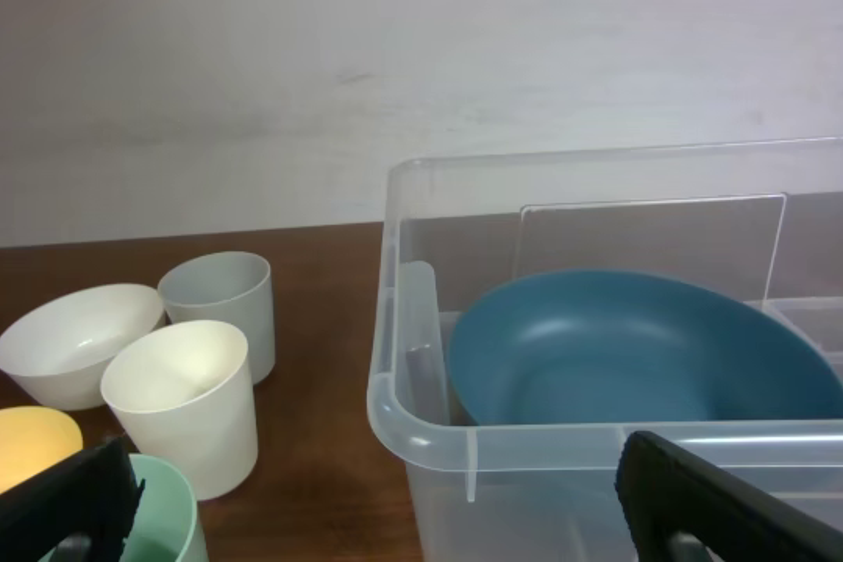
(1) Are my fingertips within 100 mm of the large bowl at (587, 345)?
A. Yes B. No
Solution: B.
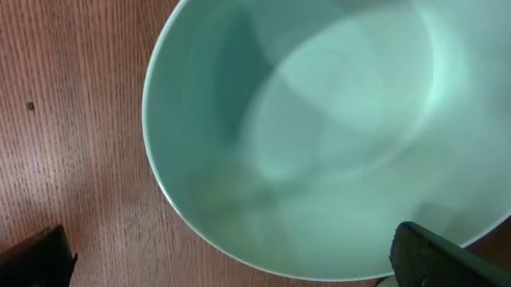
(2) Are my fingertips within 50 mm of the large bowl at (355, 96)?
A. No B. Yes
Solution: A.
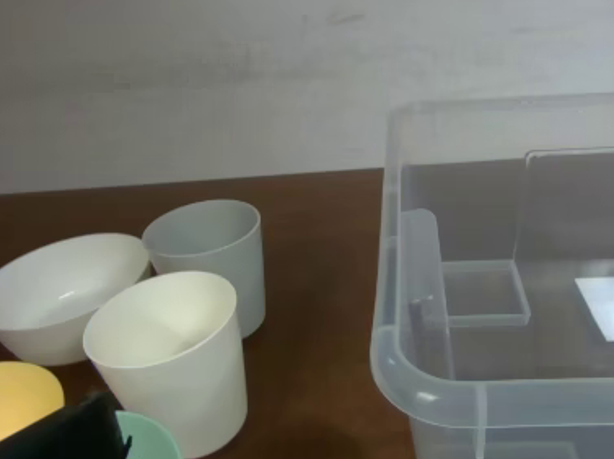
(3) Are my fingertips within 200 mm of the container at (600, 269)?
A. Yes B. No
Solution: B.
